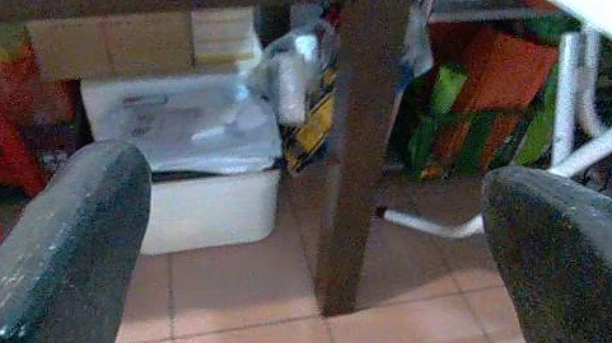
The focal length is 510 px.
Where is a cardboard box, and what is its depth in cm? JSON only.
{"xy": [139, 43], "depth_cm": 104.1}
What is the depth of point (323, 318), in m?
0.975
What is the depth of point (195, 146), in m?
0.942
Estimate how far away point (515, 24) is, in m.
1.081
